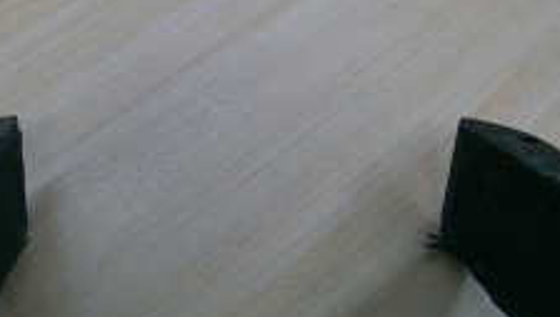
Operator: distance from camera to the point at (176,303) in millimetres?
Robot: 102 millimetres
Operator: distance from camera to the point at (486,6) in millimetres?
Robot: 142 millimetres
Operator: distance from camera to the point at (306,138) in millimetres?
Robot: 120 millimetres
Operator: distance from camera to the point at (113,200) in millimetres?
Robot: 108 millimetres
